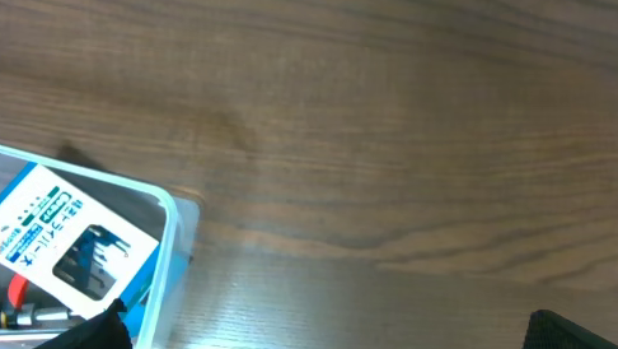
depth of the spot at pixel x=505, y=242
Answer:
Maybe 13.9 in.
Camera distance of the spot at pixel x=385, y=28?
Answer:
The spot at pixel x=385, y=28 sits about 14.6 in away.
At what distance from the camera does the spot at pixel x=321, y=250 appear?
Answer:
About 14.1 in from the camera.
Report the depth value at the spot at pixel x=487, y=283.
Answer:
I'd estimate 13.8 in.
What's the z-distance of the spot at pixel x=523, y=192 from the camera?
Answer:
I'd estimate 14.0 in.
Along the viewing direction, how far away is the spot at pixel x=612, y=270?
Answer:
Its depth is about 13.6 in.
